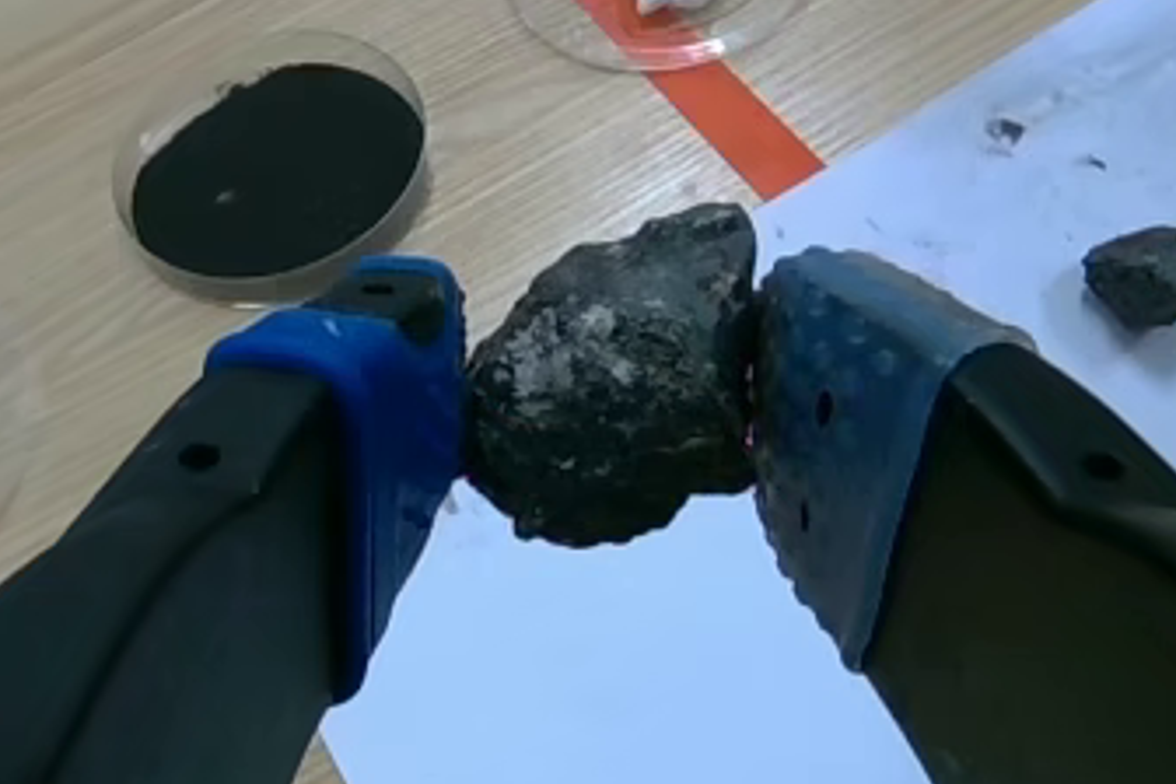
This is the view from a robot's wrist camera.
the rough dark grey mineral at pixel <607, 411> grasp width (m): 0.026
the rough dark grey mineral at pixel <607, 411> camera depth (m): 0.129
